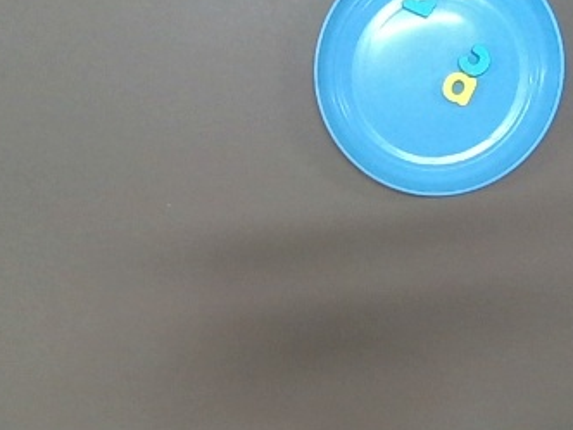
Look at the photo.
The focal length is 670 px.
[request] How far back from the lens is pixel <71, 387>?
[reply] 629 mm
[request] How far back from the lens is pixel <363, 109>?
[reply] 544 mm
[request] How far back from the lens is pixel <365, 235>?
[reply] 574 mm
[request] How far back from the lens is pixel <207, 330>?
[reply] 605 mm
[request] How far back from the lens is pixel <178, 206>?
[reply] 585 mm
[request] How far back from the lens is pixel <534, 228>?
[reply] 559 mm
